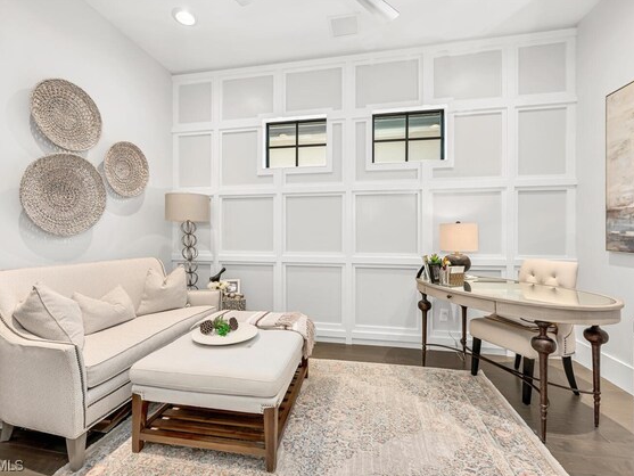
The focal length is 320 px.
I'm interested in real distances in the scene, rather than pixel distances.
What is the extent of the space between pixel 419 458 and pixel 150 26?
404 centimetres

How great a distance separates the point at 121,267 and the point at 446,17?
3.63 metres

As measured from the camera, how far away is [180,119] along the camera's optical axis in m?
3.82

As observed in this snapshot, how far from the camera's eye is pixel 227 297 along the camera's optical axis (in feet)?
10.9

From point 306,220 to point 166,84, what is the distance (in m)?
2.34

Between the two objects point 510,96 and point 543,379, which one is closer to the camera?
point 543,379

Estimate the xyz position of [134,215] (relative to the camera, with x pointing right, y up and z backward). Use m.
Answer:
(-1.90, 0.23, -3.24)

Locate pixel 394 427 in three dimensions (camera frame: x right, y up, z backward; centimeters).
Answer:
(46, -113, -191)

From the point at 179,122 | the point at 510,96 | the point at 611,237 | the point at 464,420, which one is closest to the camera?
the point at 464,420

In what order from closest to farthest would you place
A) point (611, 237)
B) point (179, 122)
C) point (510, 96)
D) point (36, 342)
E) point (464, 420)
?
1. point (36, 342)
2. point (464, 420)
3. point (611, 237)
4. point (510, 96)
5. point (179, 122)

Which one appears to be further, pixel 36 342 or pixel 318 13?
pixel 318 13

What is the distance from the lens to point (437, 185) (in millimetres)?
3227

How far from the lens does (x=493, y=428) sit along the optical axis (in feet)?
6.27

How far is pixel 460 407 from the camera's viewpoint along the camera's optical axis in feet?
7.01

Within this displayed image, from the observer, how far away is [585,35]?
113 inches

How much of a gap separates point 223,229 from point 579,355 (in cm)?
377

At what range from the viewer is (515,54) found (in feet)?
10.2

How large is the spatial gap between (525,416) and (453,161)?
2.23 m

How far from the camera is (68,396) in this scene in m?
1.52

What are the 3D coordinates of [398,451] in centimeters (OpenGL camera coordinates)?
(43, -114, -170)

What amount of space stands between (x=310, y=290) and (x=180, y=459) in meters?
2.09

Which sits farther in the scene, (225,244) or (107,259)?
(225,244)

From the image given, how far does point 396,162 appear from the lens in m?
3.40
